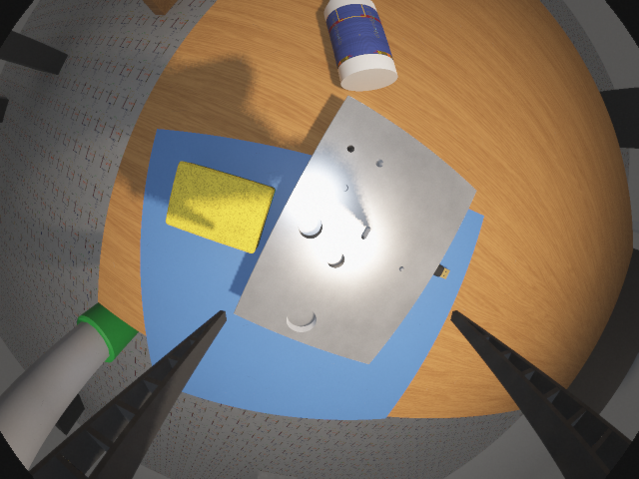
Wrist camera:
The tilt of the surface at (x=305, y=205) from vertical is 90 deg.
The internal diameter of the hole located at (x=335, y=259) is 0.6 inches.
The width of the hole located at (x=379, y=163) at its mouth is 0.3 inches.
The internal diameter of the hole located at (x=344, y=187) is 0.2 inches.
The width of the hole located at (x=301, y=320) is 1.1 inches.
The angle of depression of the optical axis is 76 deg.
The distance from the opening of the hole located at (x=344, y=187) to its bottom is 0.2 inches.
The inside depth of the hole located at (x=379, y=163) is 0.4 inches.
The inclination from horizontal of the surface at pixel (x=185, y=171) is 0 deg.
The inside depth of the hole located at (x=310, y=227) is 0.5 inches.
